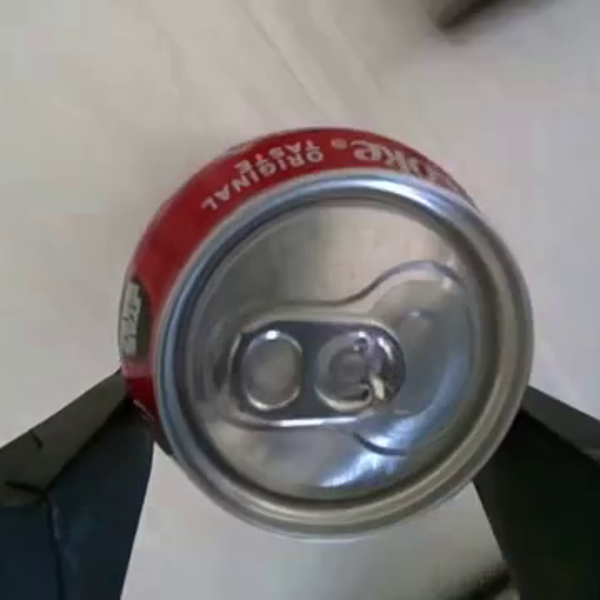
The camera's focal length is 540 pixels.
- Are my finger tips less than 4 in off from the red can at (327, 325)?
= Yes
